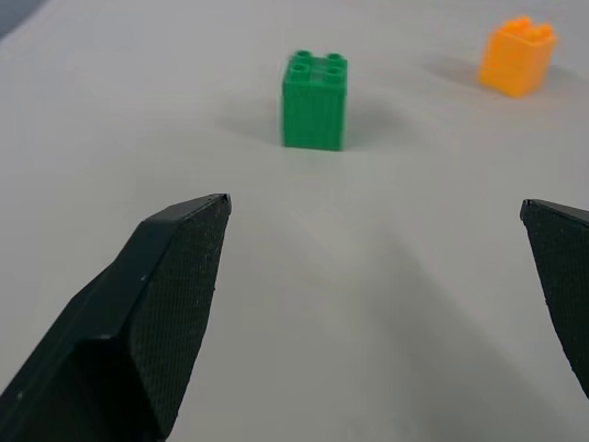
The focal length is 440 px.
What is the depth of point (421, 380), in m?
0.121
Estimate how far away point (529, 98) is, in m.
0.267
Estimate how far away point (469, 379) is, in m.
0.119
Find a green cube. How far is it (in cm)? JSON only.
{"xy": [315, 100], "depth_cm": 20.4}
